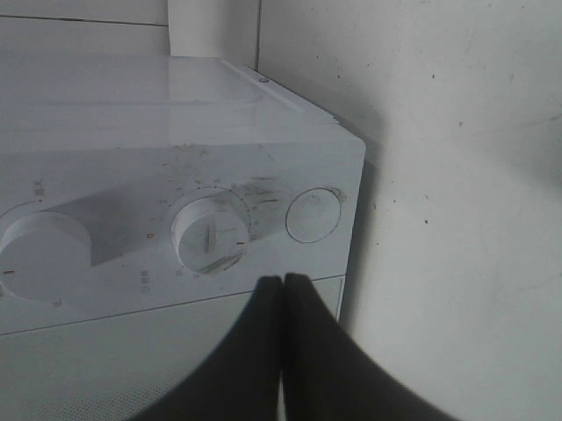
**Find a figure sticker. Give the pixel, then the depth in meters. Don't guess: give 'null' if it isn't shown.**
null

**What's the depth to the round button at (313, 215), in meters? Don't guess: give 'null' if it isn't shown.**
0.25

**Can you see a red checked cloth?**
No.

